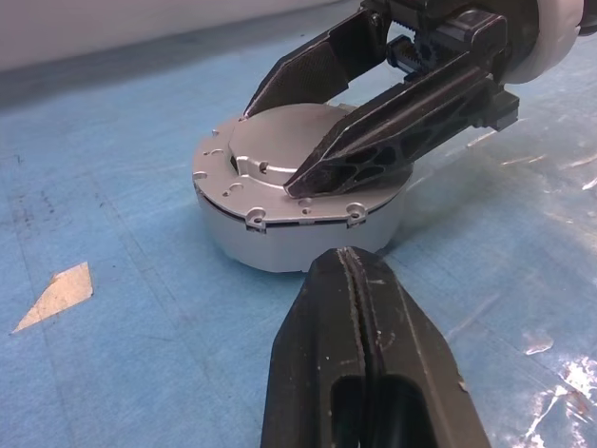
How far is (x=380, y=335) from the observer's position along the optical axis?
0.209 feet

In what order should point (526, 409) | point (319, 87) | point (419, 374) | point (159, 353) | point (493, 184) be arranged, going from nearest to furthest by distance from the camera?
point (419, 374) < point (526, 409) < point (159, 353) < point (319, 87) < point (493, 184)

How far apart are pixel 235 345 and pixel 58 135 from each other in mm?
258

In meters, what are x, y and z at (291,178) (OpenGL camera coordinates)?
(-0.002, 0.016, -0.131)

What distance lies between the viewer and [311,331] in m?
0.067

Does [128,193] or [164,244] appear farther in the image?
[128,193]

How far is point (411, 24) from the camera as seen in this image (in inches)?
5.65

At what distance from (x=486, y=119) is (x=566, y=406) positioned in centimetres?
9.6

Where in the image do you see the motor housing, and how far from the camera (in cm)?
(281, 246), 13.5 cm

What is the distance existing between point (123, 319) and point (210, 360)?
0.145ft

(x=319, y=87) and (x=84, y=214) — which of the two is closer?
(x=319, y=87)

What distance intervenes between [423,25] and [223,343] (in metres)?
0.136

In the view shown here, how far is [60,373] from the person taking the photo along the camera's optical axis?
13.0cm

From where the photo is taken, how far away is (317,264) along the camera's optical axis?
8.5 cm

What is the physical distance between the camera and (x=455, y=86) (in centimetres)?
11.9

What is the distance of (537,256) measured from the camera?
6.36 inches

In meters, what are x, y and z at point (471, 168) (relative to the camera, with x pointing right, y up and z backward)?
(0.102, 0.032, -0.218)

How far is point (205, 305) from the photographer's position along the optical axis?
0.492 feet
